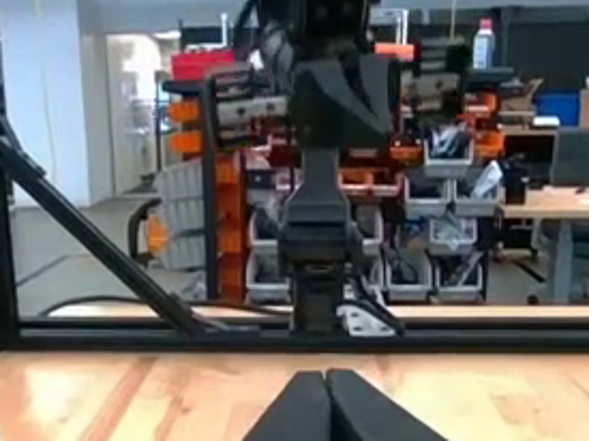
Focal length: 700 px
deeper object, point 450,230 vs point 142,360: point 450,230
nearer item, point 88,365 vs point 187,88: point 88,365
depth of point 191,114: 2.78 meters
point 474,116 depth from viewpoint: 2.33 meters
point 208,251 distance from viewpoint: 2.76 meters
straight-line distance point 208,251 to point 142,360: 2.04 meters
